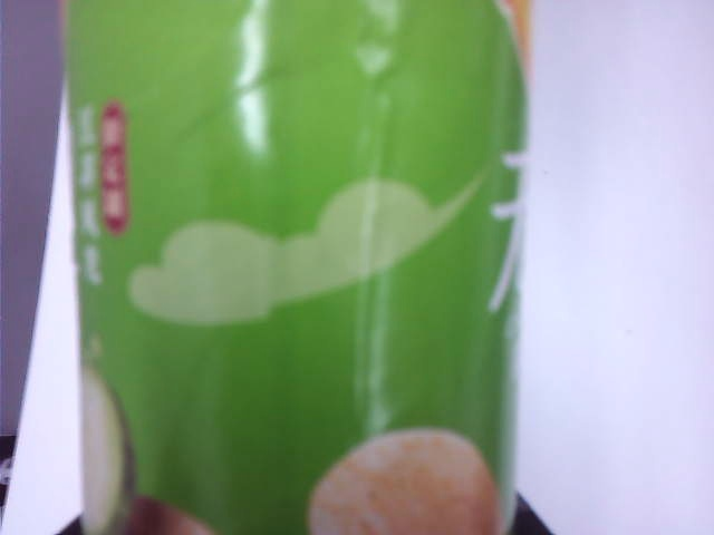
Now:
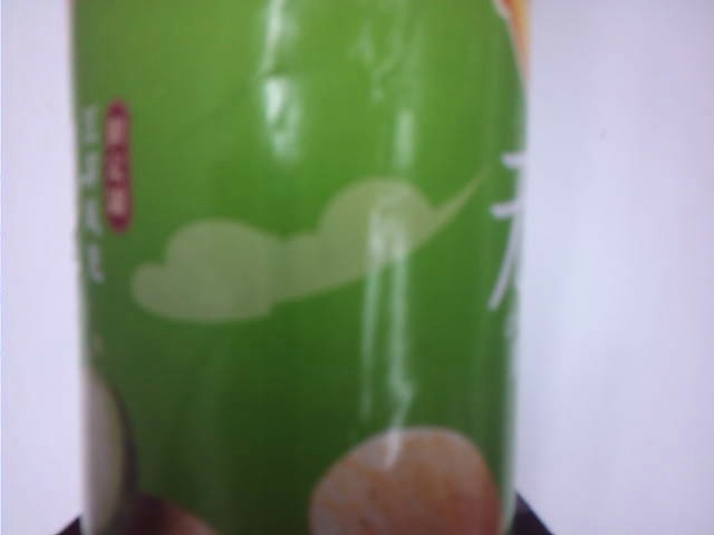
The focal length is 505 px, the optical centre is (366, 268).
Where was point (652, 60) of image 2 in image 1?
[668, 234]
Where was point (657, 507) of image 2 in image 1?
out of view
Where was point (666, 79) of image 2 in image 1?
[683, 248]
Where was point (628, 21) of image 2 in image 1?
[642, 204]
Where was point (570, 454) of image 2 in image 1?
out of view
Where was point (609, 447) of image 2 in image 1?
out of view
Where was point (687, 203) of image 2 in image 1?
out of view
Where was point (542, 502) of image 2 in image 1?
out of view
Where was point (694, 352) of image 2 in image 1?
out of view
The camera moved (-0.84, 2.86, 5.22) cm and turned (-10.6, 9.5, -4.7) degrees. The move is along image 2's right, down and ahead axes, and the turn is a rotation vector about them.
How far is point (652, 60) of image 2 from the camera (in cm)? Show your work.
In image 1: (668, 234)
Lens distortion: small
Corrected for the turn = (668, 234) rotated by (10.6, -9.5, 4.7) degrees = (575, 165)
Shift in y = 165 - 60 = 105 px
Pixels from centre = 165 - 268 = -103 px
Depth = (focal length * move down - pixels from centre * move ahead) / shift = (505 * 2.86 - (-103) * 5.22) / 105 = (1444.3 - (-537.66)) / 105 = 1981.96 / 105 = 18.9 cm
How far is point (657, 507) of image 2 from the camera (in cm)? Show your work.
In image 1: out of view, so can't triangulate
Depth ≈ 18.8 cm
